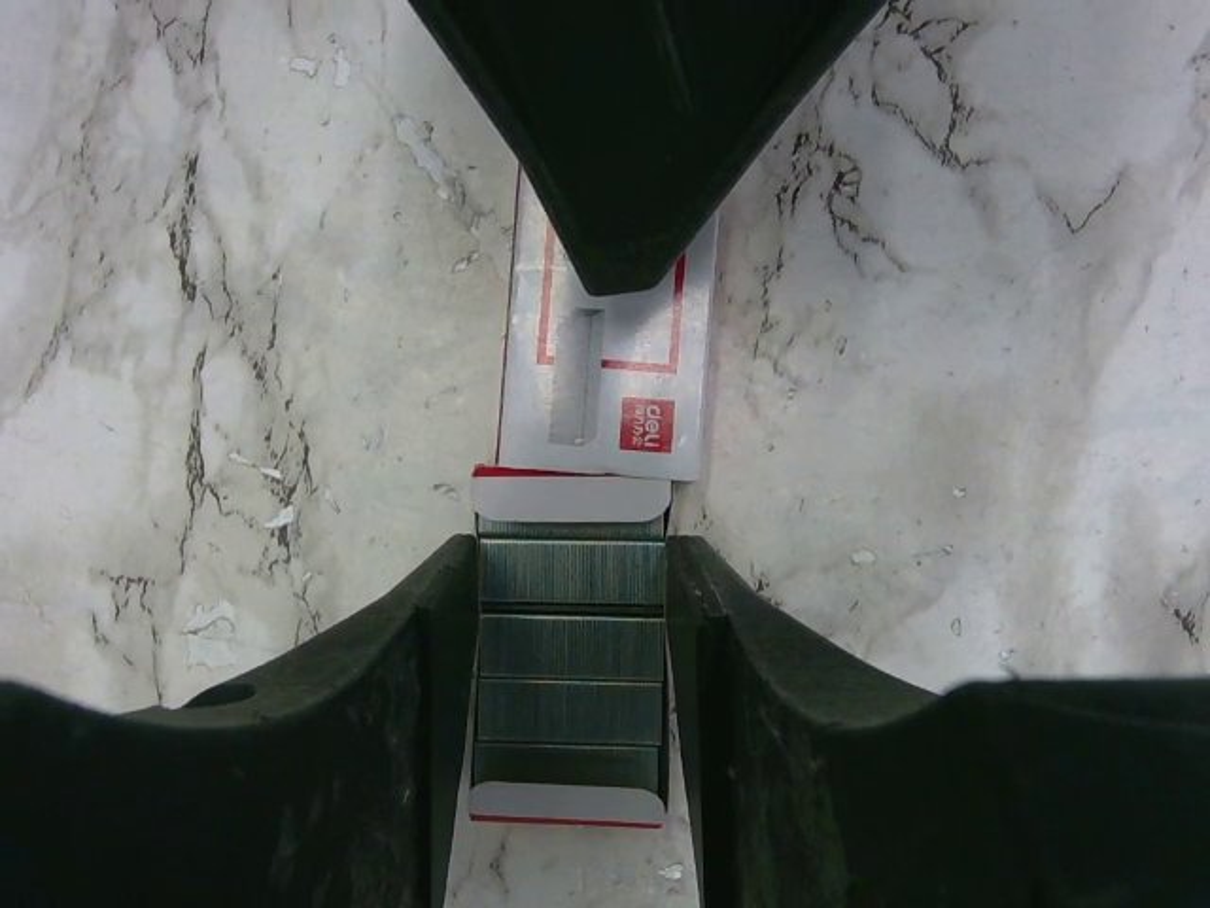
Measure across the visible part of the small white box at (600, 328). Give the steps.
True size ≈ 3.8 cm
Edges: (510, 321), (707, 337)
Size in the image = √((707 − 510)² + (337 − 321)²) = 198 px
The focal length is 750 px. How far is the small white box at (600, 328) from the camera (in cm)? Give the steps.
Distance from the camera = focal length × true size ÷ size in the image = 750 × 3.8 ÷ 198 = 14.4 cm
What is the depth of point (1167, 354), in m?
0.150
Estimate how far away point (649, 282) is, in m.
0.118
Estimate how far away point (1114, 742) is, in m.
0.033
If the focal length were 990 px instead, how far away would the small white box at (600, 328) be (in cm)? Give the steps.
Distance from the camera = focal length × true size ÷ size in the image = 990 × 3.8 ÷ 198 = 19.0 cm
